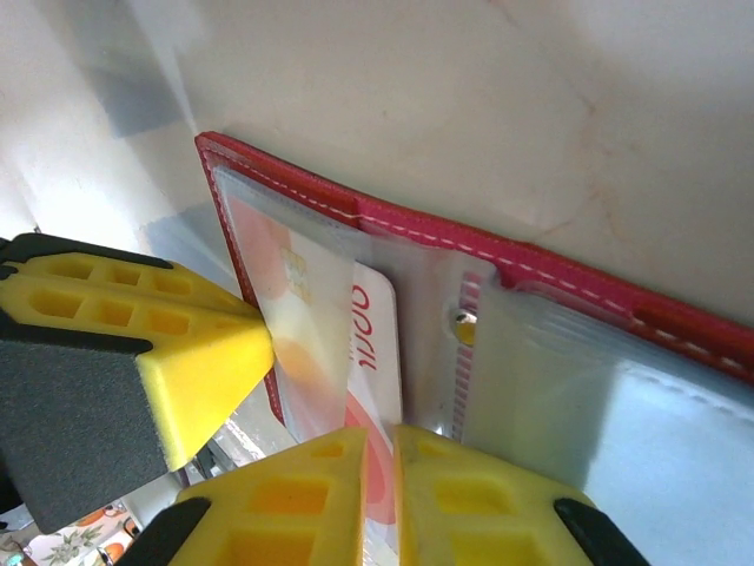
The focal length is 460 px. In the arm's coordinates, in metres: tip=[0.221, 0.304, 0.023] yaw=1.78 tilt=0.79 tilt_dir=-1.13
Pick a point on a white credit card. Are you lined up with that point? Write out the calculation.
White credit card: pixel (379, 342)
Where the gripper would land if lowered vertically: (399, 432)
Gap right in the picture ≈ -0.006 m
Gap up in the picture ≈ 0.022 m
Picture right, in the arm's axes = (cos(yaw), sin(yaw)) = (cos(1.78), sin(1.78)) = (-0.208, 0.978)
Picture up, in the arm's axes = (-sin(yaw), cos(yaw)) = (-0.978, -0.208)
Move = gap right × picture right + gap up × picture up = -0.006 × (-0.208, 0.978) + 0.022 × (-0.978, -0.208) = (-0.020, -0.010) m
New position = tip + move = (0.221, 0.304) + (-0.020, -0.010) = (0.201, 0.294) m
Length of the move = √((-0.020)² + (-0.010)²) = 0.022 m
Lined up (within 0.02 m)? 0.022 ≥ 0.02, so no
